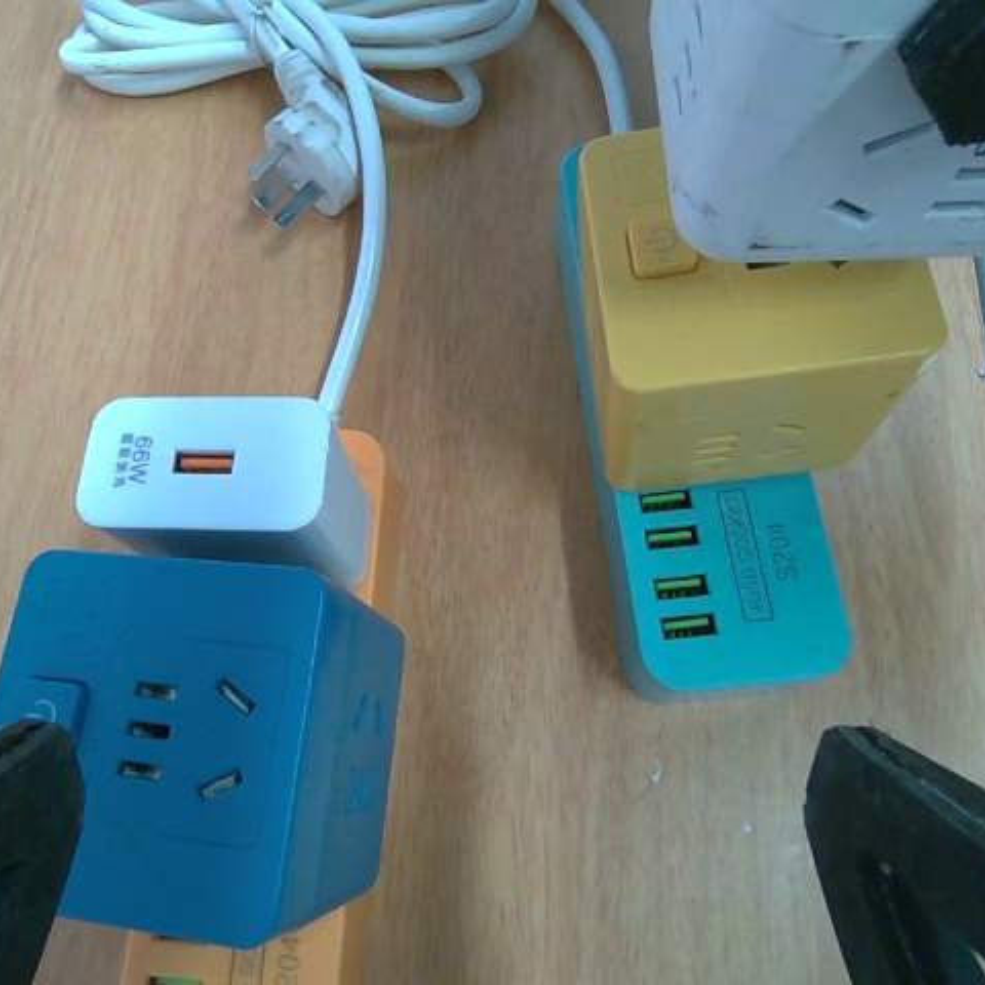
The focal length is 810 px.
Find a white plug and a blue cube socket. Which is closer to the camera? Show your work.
White plug: pixel (187, 477), depth ≈ 15.9 cm
Blue cube socket: pixel (224, 692), depth ≈ 13.2 cm
Depths: 13.2 < 15.9
Closer: blue cube socket
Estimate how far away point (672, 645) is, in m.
0.19
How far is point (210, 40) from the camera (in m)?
0.28
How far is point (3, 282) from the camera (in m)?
0.28
